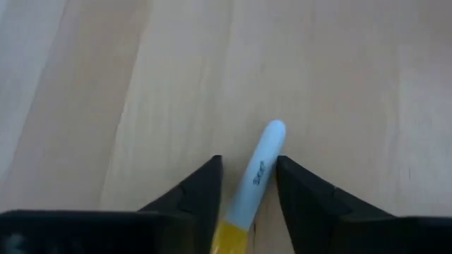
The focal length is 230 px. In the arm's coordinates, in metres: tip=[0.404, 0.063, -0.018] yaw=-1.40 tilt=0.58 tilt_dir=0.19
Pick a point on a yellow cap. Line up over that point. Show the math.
Yellow cap: pixel (229, 240)
Spot straight below the gripper: (249, 169)
Error right in the picture ≈ -0.009 m
Error up in the picture ≈ -0.028 m
Picture right, in the arm's axes = (cos(yaw), sin(yaw)) = (cos(-1.40), sin(-1.40)) = (0.170, -0.985)
Picture up, in the arm's axes = (-sin(yaw), cos(yaw)) = (0.985, 0.170)
Move = error right × picture right + error up × picture up = -0.009 × (0.170, -0.985) + (-0.028) × (0.985, 0.170) = (-0.029, 0.004) m
New position = tip + move = (0.404, 0.063) + (-0.029, 0.004) = (0.375, 0.067) m
Distance to move = √((-0.029)² + 0.004²) = 0.029 m
Lined up before the move (within 0.02 m)? 0.029 ≥ 0.02, so no
